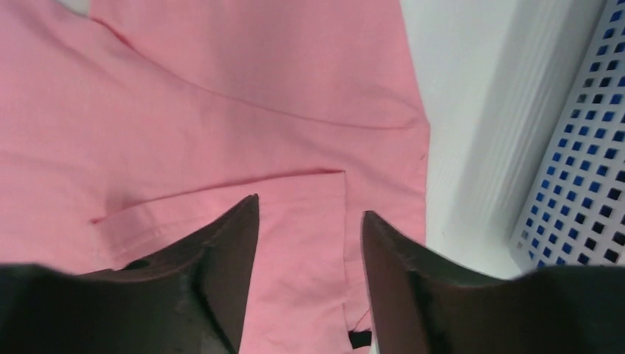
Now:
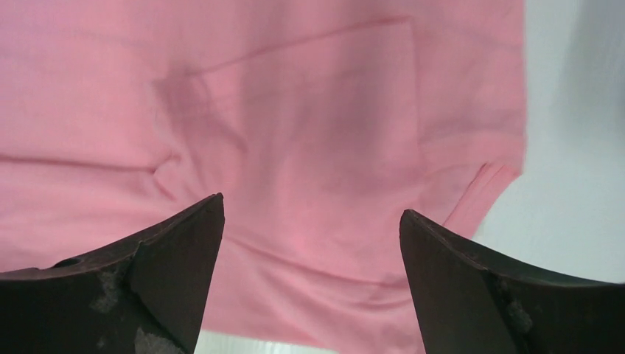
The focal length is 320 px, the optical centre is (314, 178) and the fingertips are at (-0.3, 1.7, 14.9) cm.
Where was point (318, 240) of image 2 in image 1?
[255, 341]
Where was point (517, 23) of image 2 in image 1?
[423, 177]
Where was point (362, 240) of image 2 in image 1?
[291, 339]
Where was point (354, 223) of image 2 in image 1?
[286, 326]
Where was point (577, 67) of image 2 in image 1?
[462, 207]
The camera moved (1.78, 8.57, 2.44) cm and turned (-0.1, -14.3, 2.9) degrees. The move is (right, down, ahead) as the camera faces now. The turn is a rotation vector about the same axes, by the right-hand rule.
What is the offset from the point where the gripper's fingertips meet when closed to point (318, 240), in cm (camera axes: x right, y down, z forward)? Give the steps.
Same point in image 1: (255, 341)
Lens distortion: small
With the camera's turn undone = (255, 341) rotated by (0.1, 14.3, -2.9) degrees = (344, 339)
Parallax in y = 339 - 240 = 99 px
Pixels from centre = 339 - 178 = 161 px
Depth = (focal length × move down - pixels from centre × move ahead) / parallax = (320 × 8.57 - 161 × 2.44) / 99 = (2742.4 - 392.84) / 99 = 2349.56 / 99 = 23.7 cm
Right of the camera = (x - centre x) × depth / focal length = (318 - 314) × 23.7 / 320 = 0.3 cm
Down from the camera = (y - centre y) × depth / focal length = (240 - 178) × 23.7 / 320 = 4.6 cm
Offset = (right, down, depth) - fingertips = (0.3, 4.6, 23.7) - (-0.3, 1.7, 14.9) = (0.6, 2.9, 8.8) cm
Between the fingers? no
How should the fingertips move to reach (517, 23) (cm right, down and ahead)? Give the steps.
Same point in image 1: (423, 177)
Lens distortion: small
With the camera's turn undone = (423, 177) rotated by (0.1, 14.3, -2.9) degrees = (522, 168)
Parallax in y = 168 - 23 = 145 px
Pixels from centre = 168 - 178 = -10 px
Depth = (focal length × move down - pixels from centre × move ahead) / parallax = (320 × 8.57 - (-10) × 2.44) / 145 = (2742.4 - (-24.4)) / 145 = 2766.8 / 145 = 19.1 cm
Right of the camera ≈ 12.3 cm
Down from the camera ≈ -9.3 cm
Offset = (right, down, depth) - fingertips = (12.3, -9.3, 19.1) - (-0.3, 1.7, 14.9) = (12.6, -11.0, 4.2) cm
Between the fingers? no
